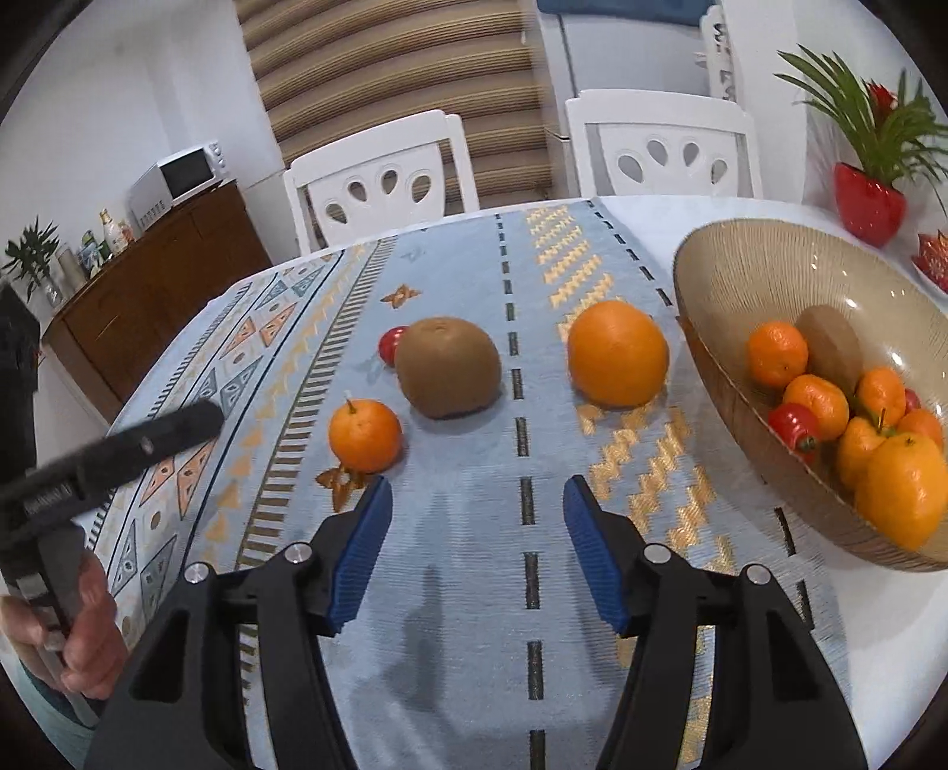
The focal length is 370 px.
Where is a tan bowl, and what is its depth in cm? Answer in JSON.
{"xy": [742, 273], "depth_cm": 19.6}
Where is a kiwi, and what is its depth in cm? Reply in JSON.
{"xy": [445, 359], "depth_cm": 18.4}
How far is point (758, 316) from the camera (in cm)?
19.5
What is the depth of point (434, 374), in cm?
18.7
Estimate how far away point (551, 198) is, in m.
1.53
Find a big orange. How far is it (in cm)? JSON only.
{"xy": [617, 351], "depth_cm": 16.5}
